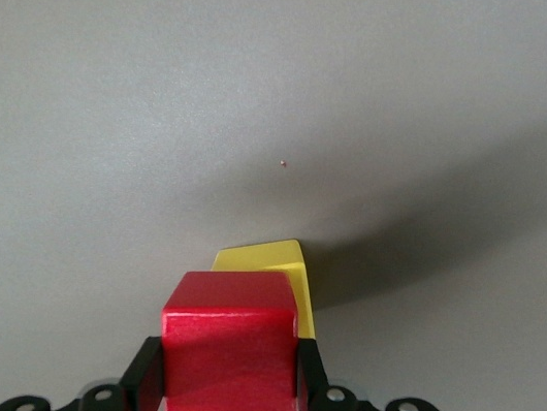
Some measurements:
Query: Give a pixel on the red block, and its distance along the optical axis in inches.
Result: 229,353, 5.8 inches
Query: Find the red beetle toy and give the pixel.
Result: I can't see the red beetle toy here.
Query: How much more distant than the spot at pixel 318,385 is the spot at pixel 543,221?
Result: Around 5.0 inches, I think.
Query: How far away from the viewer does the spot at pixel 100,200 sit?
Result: Roughly 9.4 inches.
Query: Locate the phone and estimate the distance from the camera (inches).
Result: I can't tell, because I don't see any phone.
